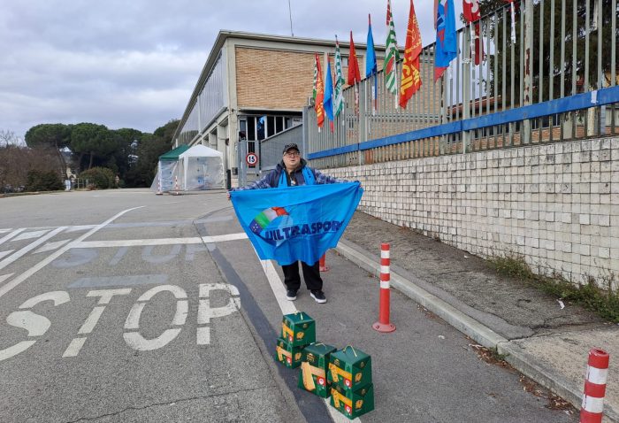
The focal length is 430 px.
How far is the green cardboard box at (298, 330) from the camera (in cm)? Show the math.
Endpoints: (281, 328), (315, 328)
Real span ≈ 28.8 cm
Span in the image = 315 − 281 = 34 px
Depth = focal length × real span ÷ span in the image = 430 × 28.8 ÷ 34 = 364.2 cm
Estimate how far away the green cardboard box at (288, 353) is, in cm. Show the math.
Endpoints: (275, 349), (301, 359)
Real span ≈ 23.7 cm
Span in the image = √((301 − 275)² + (359 − 349)²) = 28 px
Depth = focal length × real span ÷ span in the image = 430 × 23.7 ÷ 28 = 364.0 cm
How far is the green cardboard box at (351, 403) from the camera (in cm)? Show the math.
Endpoints: (330, 401), (374, 401)
Real span ≈ 31.1 cm
Span in the image = 374 − 330 = 44 px
Depth = focal length × real span ÷ span in the image = 430 × 31.1 ÷ 44 = 303.9 cm
